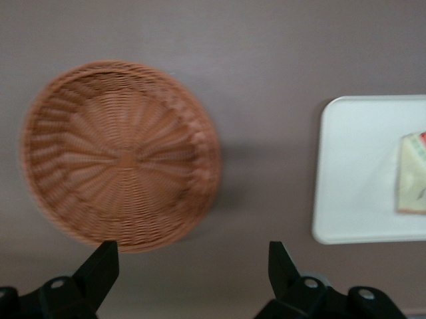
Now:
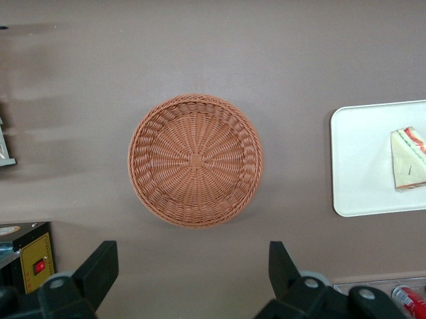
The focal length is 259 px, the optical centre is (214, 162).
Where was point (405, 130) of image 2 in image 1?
[421, 136]
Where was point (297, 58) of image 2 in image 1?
[283, 19]
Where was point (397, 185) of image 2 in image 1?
[399, 207]
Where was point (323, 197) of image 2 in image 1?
[300, 216]
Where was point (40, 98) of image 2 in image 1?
out of view
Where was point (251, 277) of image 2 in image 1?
[200, 309]
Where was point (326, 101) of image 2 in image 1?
[318, 86]
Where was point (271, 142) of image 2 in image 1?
[236, 139]
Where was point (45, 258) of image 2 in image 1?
out of view
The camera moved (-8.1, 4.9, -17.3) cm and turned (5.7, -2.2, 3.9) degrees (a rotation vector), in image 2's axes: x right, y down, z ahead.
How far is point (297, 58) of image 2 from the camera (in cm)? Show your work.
Match in image 1: (283, 19)
Lens distortion: small
With the camera's turn undone = (283, 19) rotated by (-5.7, 2.2, -3.9) degrees = (281, 45)
Shift in x = 281 - 297 = -16 px
Pixels from centre = 281 - 214 = 67 px
Depth = (focal length × move right - pixels from centre × move ahead) / shift = (259 × (-8.1) - 67 × (-17.3)) / (-16) = (-2097.9 - (-1159.1)) / (-16) = -938.8 / (-16) = 58.7 cm
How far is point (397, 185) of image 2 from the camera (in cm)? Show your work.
Match in image 1: (399, 207)
Lens distortion: small
With the camera's turn undone = (399, 207) rotated by (-5.7, 2.2, -3.9) degrees = (422, 222)
Shift in y = 222 - 185 = 37 px
Pixels from centre = 222 - 162 = 60 px
Depth = (focal length × move down - pixels from centre × move ahead) / shift = (259 × 4.9 - 60 × (-17.3)) / 37 = (1269.1 - (-1038)) / 37 = 2307.1 / 37 = 62.4 cm
